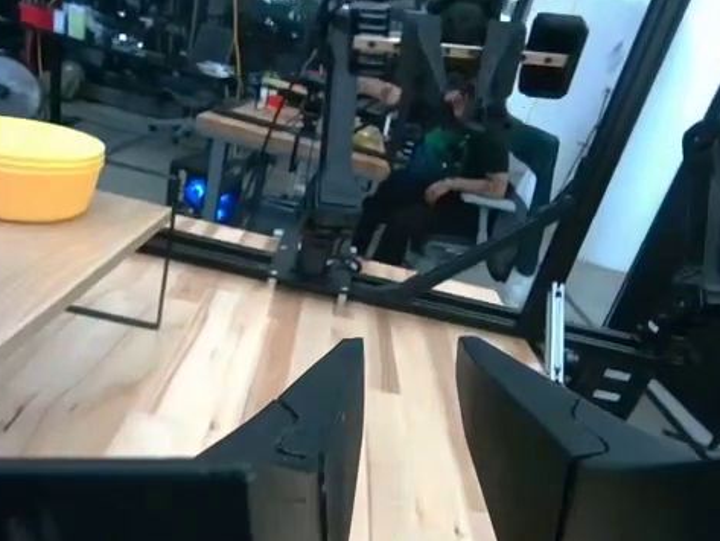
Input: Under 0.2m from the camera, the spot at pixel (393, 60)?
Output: nope
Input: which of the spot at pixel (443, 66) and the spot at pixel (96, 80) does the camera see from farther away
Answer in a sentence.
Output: Given the spot at pixel (443, 66) and the spot at pixel (96, 80), the farther one from the lens is the spot at pixel (96, 80).
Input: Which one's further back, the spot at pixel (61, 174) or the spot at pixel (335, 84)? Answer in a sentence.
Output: Between the spot at pixel (335, 84) and the spot at pixel (61, 174), the one that lies farther from the camera is the spot at pixel (335, 84).
